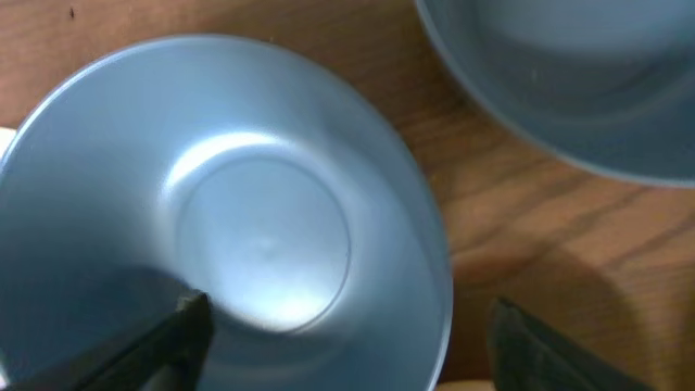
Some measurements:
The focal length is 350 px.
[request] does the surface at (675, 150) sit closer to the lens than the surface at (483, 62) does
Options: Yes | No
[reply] Yes
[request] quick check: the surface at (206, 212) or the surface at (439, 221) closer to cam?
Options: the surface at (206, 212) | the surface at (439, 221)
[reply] the surface at (439, 221)
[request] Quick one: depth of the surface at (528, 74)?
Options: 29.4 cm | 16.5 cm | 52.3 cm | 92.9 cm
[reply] 16.5 cm
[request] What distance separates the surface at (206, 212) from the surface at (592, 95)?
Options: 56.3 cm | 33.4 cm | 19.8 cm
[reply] 19.8 cm
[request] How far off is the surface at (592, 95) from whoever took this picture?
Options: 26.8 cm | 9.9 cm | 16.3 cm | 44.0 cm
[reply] 16.3 cm
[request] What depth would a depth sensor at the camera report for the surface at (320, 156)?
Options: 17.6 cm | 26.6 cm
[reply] 17.6 cm
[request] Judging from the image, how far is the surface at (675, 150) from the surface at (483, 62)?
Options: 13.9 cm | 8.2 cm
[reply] 8.2 cm
